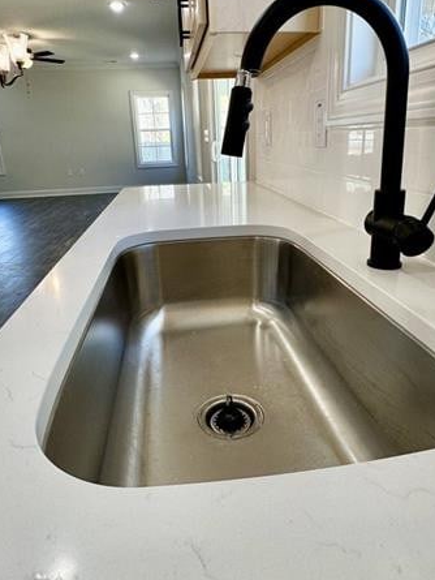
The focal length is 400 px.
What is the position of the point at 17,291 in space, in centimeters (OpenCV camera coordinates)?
(-147, -1, 296)

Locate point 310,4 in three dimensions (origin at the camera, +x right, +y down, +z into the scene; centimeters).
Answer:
(13, -39, 51)

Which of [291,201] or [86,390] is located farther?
[291,201]

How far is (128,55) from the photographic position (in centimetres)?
645

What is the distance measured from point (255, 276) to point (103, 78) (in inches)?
308

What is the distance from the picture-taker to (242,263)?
103 cm

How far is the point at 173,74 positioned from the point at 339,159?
295 inches

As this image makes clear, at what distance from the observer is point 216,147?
465 centimetres

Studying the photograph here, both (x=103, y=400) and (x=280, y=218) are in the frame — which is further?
(x=280, y=218)

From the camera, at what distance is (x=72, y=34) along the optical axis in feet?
17.4

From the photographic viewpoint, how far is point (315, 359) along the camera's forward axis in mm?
792

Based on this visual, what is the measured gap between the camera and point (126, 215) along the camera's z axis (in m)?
1.17

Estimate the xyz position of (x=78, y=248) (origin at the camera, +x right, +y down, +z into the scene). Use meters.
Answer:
(-0.30, -0.09, 0.85)

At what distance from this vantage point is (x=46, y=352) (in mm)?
458

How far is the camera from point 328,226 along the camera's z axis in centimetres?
97

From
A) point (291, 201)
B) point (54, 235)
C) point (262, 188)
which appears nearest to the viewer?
point (291, 201)

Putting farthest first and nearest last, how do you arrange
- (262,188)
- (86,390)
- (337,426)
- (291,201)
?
1. (262,188)
2. (291,201)
3. (337,426)
4. (86,390)

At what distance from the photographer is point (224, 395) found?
73 centimetres

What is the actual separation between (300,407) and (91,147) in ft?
26.6

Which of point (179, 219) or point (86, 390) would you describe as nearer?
point (86, 390)

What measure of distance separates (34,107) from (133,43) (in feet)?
8.99

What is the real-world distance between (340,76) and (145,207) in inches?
27.3

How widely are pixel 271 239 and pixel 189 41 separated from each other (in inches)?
39.1
